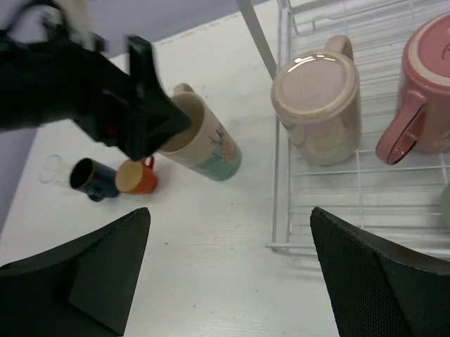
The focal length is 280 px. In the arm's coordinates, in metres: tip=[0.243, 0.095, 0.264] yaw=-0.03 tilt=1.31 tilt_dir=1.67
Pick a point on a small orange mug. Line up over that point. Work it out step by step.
Small orange mug: pixel (136, 178)
Where the gripper would land: (314, 255)
Gap right in the picture ≈ -0.274 m
Gap up in the picture ≈ 0.136 m
Picture right, in the arm's axes = (cos(yaw), sin(yaw)) = (cos(-0.03), sin(-0.03)) = (1.000, -0.030)
Picture up, in the arm's axes = (-sin(yaw), cos(yaw)) = (0.030, 1.000)
Move = gap right · picture right + gap up · picture up = -0.274 · (1.000, -0.030) + 0.136 · (0.030, 1.000) = (-0.270, 0.144) m
Target = tip + move = (0.243, 0.095) + (-0.270, 0.144) = (-0.027, 0.239) m
Distance to move = √((-0.270)² + 0.144²) = 0.306 m
Lined up to begin with (within 0.02 m)? 0.306 ≥ 0.02, so no
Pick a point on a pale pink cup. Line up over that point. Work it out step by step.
Pale pink cup: pixel (419, 126)
Where the gripper would land: (314, 255)
Gap right in the picture ≈ 0.130 m
Gap up in the picture ≈ 0.103 m
Picture right, in the arm's axes = (cos(yaw), sin(yaw)) = (cos(-0.03), sin(-0.03)) = (1.000, -0.030)
Picture up, in the arm's axes = (-sin(yaw), cos(yaw)) = (0.030, 1.000)
Move = gap right · picture right + gap up · picture up = 0.130 · (1.000, -0.030) + 0.103 · (0.030, 1.000) = (0.133, 0.099) m
Target = tip + move = (0.243, 0.095) + (0.133, 0.099) = (0.376, 0.194) m
Distance to move = √(0.133² + 0.099²) = 0.166 m
Lined up to begin with (within 0.02 m)? 0.166 ≥ 0.02, so no
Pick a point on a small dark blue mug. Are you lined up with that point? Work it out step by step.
Small dark blue mug: pixel (91, 177)
Where the gripper would land: (314, 255)
Gap right in the picture ≈ -0.356 m
Gap up in the picture ≈ 0.143 m
Picture right, in the arm's axes = (cos(yaw), sin(yaw)) = (cos(-0.03), sin(-0.03)) = (1.000, -0.030)
Picture up, in the arm's axes = (-sin(yaw), cos(yaw)) = (0.030, 1.000)
Move = gap right · picture right + gap up · picture up = -0.356 · (1.000, -0.030) + 0.143 · (0.030, 1.000) = (-0.352, 0.154) m
Target = tip + move = (0.243, 0.095) + (-0.352, 0.154) = (-0.109, 0.249) m
Distance to move = √((-0.352)² + 0.154²) = 0.384 m
Lined up (within 0.02 m)? 0.384 ≥ 0.02, so no
